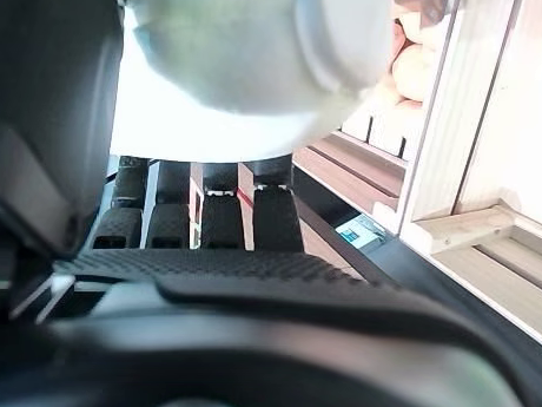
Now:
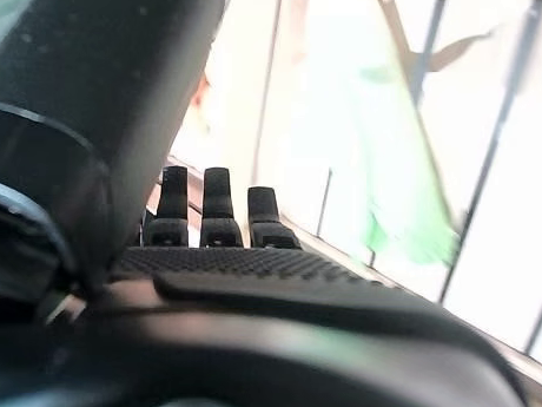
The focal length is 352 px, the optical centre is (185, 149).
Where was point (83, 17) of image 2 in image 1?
on the gripper
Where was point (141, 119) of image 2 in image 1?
moved
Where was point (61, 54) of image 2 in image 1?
on the gripper
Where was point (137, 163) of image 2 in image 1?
moved
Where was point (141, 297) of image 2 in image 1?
on the gripper
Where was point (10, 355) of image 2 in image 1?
on the gripper
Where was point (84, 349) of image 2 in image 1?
on the gripper
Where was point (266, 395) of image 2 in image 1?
on the gripper
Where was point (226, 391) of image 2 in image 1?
on the gripper
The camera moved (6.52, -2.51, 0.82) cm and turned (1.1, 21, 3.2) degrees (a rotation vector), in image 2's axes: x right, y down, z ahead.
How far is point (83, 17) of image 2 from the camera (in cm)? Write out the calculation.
Match in image 1: it moves with the camera, so can't triangulate
Depth ~ 6.2 cm
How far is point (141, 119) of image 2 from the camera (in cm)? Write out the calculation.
Match in image 1: it moved, so can't triangulate
Depth ~ 6.0 cm
